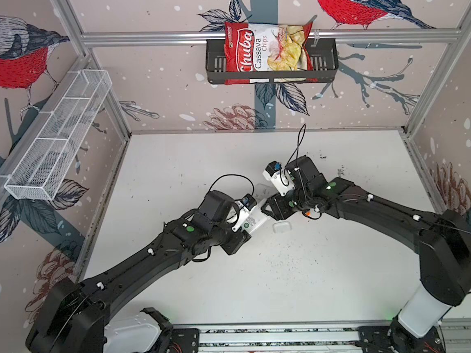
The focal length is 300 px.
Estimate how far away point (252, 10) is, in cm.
92.6
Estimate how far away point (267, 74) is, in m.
0.909
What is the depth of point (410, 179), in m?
1.088
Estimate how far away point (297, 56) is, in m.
0.878
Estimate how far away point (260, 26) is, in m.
0.875
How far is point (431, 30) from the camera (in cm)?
95.0
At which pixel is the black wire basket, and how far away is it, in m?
(325, 59), 0.960 m
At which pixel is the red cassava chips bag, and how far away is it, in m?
(250, 47), 0.885 m
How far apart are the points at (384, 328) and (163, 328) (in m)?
0.548
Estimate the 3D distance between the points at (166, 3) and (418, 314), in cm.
102.1
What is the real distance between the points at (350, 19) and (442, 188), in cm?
67.9
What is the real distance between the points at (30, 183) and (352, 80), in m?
1.038
